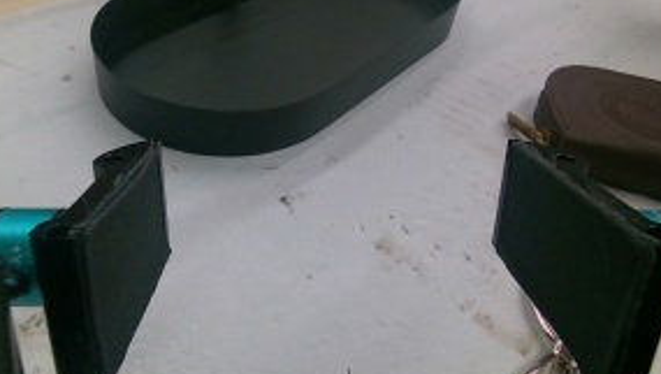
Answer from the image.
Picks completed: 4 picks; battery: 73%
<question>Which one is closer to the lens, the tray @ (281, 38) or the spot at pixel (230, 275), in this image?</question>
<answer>The spot at pixel (230, 275)</answer>
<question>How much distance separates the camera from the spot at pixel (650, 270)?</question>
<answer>Approximately 7.2 centimetres</answer>
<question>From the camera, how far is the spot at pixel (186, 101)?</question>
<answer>Approximately 28.3 centimetres</answer>
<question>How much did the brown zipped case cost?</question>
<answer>Can't tell from the photo</answer>
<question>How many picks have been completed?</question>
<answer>4 picks</answer>
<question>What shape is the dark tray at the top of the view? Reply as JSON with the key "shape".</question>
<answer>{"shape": "oval"}</answer>
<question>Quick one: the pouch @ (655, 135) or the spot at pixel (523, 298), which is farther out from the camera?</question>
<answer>The pouch @ (655, 135)</answer>
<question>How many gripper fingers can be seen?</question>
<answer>Two</answer>
